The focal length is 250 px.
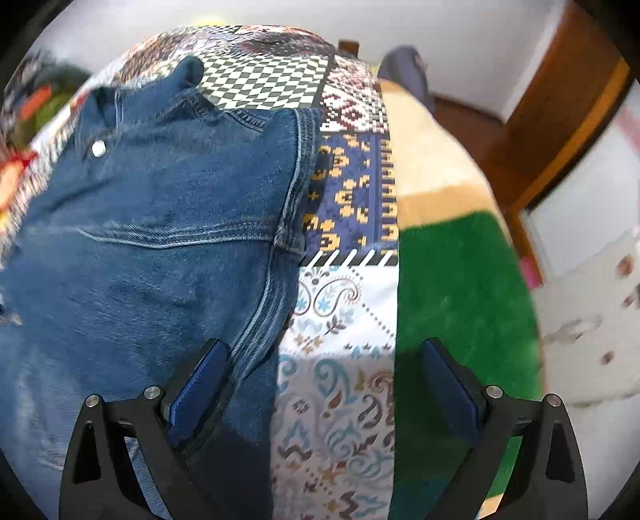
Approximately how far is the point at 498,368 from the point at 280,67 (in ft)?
1.358

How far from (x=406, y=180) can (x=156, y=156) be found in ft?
0.725

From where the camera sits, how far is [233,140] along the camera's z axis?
0.181 m

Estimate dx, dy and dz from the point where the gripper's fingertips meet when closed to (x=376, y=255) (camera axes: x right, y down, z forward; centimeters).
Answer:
(3.1, -4.5, 1.2)

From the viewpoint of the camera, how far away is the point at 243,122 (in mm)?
184

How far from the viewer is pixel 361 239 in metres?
0.148

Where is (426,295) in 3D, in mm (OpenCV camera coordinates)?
(58, 14, 128)

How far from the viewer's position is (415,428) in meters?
0.096

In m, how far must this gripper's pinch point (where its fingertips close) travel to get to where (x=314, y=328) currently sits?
0.008

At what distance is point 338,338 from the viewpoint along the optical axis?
4.90 inches

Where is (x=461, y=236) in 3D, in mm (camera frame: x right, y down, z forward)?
(88, -21, 138)

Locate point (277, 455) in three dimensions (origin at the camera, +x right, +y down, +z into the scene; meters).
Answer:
(-0.022, 0.090, 0.093)

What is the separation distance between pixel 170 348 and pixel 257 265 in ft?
0.209

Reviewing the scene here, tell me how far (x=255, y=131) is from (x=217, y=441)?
0.735ft

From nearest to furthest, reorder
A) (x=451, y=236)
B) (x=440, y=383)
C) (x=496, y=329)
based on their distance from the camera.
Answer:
(x=440, y=383) → (x=496, y=329) → (x=451, y=236)

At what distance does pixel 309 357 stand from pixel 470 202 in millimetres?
148

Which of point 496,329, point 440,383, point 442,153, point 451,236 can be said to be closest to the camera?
point 440,383

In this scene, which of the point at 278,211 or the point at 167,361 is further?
the point at 278,211

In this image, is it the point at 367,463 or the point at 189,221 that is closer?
the point at 367,463

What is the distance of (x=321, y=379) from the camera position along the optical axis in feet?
0.379

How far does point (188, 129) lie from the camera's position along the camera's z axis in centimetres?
18.3

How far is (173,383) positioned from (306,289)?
87mm

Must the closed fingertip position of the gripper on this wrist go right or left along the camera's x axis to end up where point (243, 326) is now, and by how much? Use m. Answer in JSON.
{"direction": "left", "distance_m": 0.040}

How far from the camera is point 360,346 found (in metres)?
0.121

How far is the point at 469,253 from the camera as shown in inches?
5.17

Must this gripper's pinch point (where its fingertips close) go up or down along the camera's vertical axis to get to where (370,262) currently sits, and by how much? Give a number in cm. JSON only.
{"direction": "up", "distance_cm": 4.1}

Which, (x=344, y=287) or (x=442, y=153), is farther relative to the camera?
(x=442, y=153)
